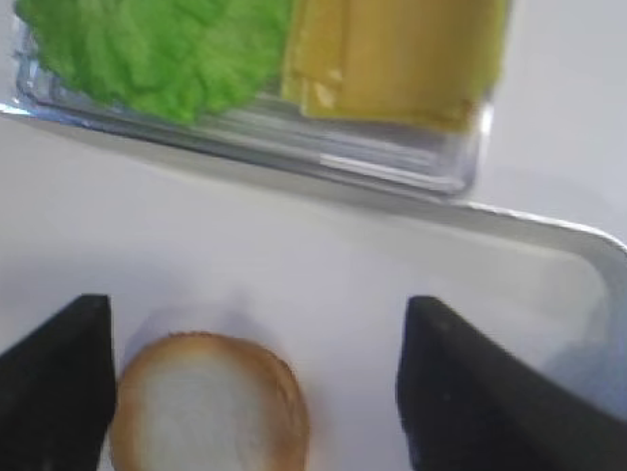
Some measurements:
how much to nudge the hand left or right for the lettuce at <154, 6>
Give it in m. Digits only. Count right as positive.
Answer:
-0.044
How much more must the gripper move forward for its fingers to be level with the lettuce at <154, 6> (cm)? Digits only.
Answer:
20.0
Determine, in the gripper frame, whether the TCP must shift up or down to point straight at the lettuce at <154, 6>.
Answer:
up
